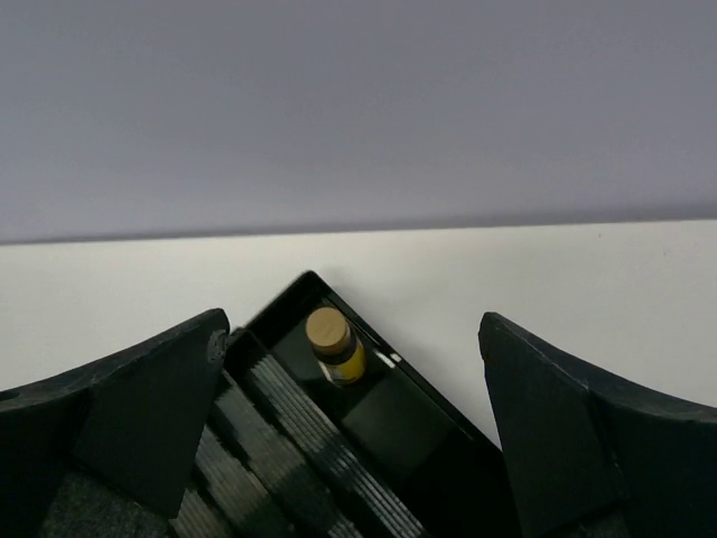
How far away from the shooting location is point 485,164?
16.39 inches

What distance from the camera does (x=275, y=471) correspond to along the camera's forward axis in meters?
0.406

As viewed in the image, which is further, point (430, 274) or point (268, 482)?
point (430, 274)

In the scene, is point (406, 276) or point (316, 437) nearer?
point (316, 437)

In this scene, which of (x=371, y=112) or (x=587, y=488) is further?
(x=371, y=112)

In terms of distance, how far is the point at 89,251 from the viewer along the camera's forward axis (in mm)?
512

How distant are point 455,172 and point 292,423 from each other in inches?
11.34

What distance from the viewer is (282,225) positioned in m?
0.511

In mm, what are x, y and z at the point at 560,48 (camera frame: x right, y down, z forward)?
(132, -149, 299)

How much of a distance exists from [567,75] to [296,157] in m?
0.228

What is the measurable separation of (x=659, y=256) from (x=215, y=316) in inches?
19.84

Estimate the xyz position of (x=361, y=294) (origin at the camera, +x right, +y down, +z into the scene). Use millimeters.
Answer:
(-7, 30, 480)

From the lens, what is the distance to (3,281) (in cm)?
50.0

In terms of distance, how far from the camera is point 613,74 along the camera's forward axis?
1.053 ft

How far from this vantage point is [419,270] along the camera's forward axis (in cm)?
48.7

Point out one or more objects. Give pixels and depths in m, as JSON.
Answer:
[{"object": "amber bottle", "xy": [333, 343], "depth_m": 0.305}]

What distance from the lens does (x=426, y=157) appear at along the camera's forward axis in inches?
15.88

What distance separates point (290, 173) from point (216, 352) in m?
0.302
